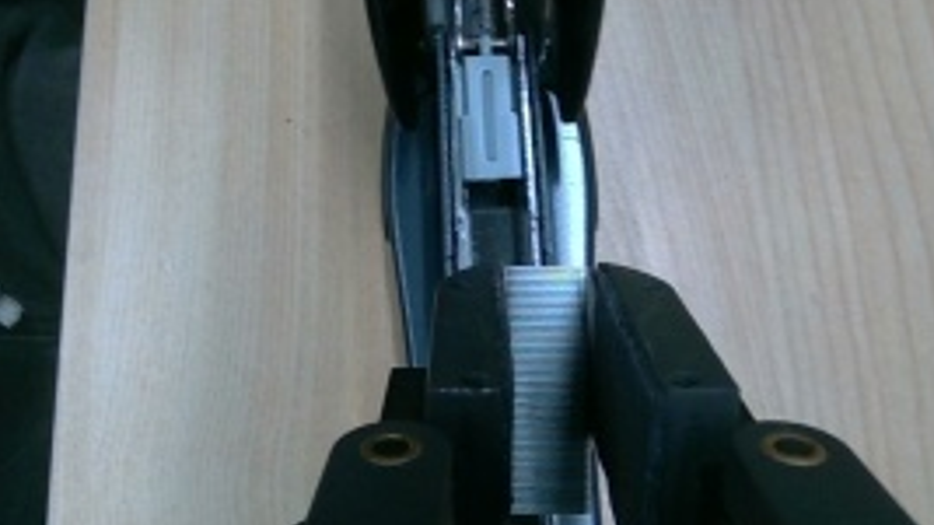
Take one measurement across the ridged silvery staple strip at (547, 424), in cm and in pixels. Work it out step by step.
Real span ~ 3.4 cm
Endpoints: (545, 267), (549, 512)
Span in the image = sqrt((549 - 545)**2 + (512 - 267)**2) = 245 px
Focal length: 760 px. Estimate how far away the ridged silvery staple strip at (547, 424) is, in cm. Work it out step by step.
Distance = focal length * real span / span in the image = 760 * 3.4 / 245 = 10.5 cm
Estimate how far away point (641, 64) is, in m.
0.210
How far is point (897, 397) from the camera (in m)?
0.186
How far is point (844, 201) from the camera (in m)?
0.199
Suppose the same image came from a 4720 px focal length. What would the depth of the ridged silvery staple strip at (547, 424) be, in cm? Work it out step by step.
Distance = focal length * real span / span in the image = 4720 * 3.4 / 245 = 65.5 cm
